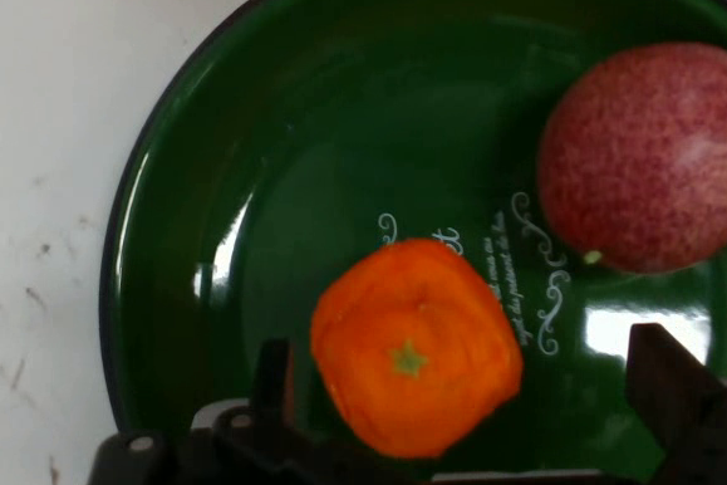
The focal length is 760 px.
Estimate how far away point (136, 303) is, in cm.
23.4
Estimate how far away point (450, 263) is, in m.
0.20
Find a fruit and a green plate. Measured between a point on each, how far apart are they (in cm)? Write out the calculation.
Fruit: at (637, 161), depth ≈ 18.1 cm
Green plate: at (363, 111), depth ≈ 24.3 cm
Offset across the image ≈ 6.7 cm
Depth offset = 24.3 - 18.1 = 6.2 cm
Straight-line distance = sqrt(offset across the image^2 + depth offset^2) = sqrt(6.7^2 + 6.2^2) = 9.1 cm
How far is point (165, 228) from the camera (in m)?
0.24
